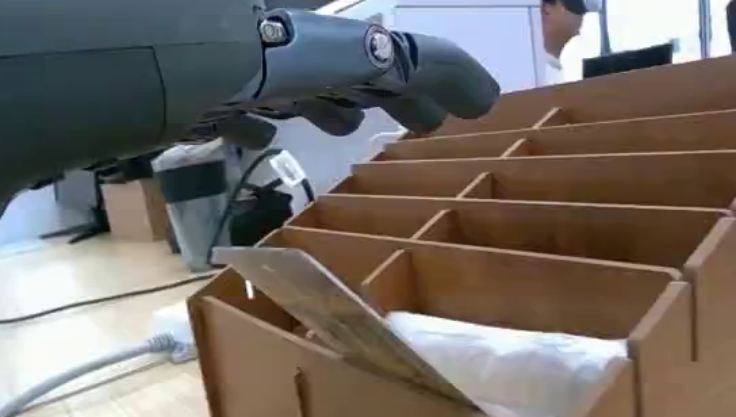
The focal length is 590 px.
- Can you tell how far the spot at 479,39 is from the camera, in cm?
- Approximately 61.8 centimeters.
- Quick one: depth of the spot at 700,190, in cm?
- Approximately 16.5 centimeters.
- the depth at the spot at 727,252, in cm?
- Approximately 13.1 centimeters.
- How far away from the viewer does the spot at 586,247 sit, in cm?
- Approximately 17.0 centimeters.
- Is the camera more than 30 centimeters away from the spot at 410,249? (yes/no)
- No.
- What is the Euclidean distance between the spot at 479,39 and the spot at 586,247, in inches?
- Approximately 19.1 inches.
